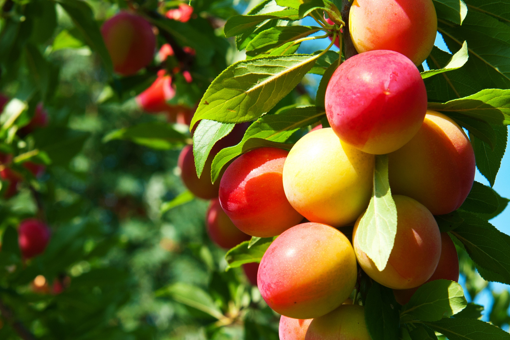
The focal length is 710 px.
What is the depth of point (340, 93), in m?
0.260
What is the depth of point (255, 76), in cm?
28.3
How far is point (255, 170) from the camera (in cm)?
29.3
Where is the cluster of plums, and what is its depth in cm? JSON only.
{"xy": [346, 188], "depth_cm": 26.6}
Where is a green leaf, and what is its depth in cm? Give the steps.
Position in the image: (252, 87)
Endpoints: (191, 121), (318, 56)
Size in pixels = sqrt((318 - 191)^2 + (121 - 56)^2) = 143 px
Real size ≈ 5.7 cm
Distance from the camera = focal length * real size / size in pixels = 710 * 5.7 / 143 = 28.3 cm
